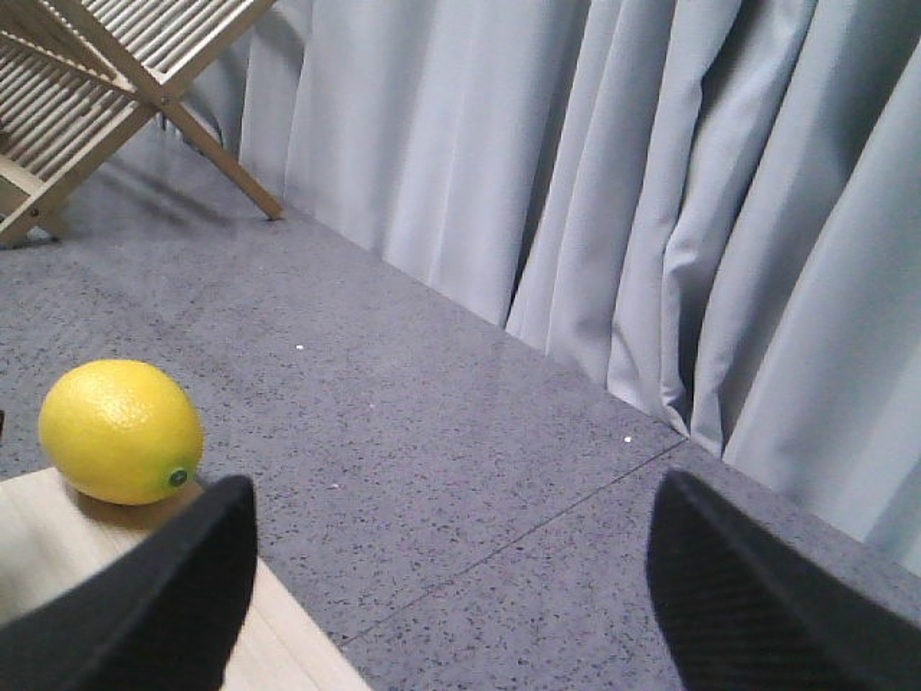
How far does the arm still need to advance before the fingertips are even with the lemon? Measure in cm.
18.8 centimetres or so.
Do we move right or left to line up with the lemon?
Left, judging by the image.
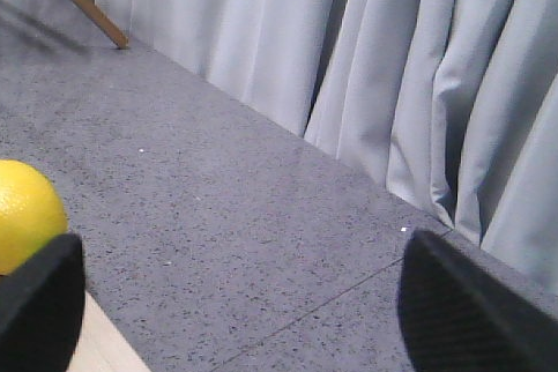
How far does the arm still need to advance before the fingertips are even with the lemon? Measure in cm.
19.2 centimetres or so.
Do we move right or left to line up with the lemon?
Left, judging by the image.
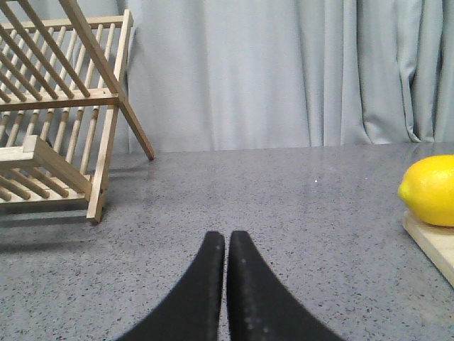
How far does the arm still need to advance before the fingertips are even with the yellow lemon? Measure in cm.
17.1 centimetres or so.
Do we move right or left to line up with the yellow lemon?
Right, judging by the image.
